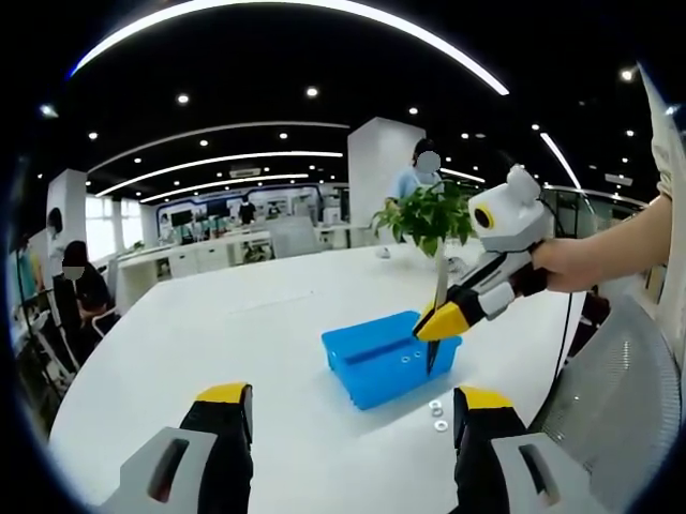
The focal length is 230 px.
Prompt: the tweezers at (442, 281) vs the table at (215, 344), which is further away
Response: the table

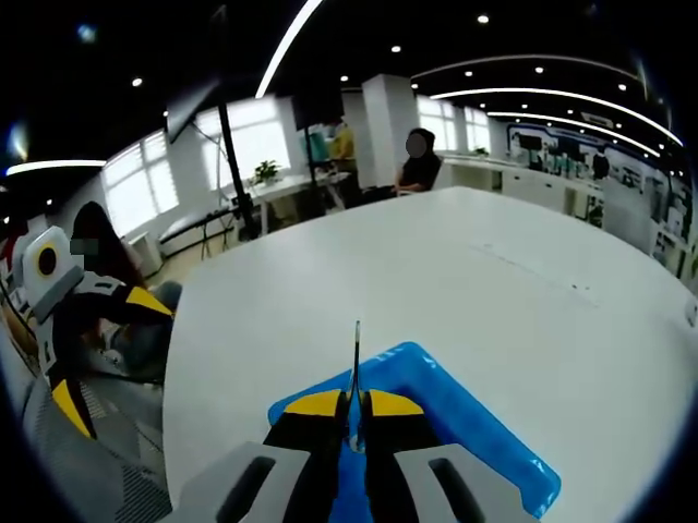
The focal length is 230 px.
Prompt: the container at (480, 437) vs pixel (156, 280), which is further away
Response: pixel (156, 280)

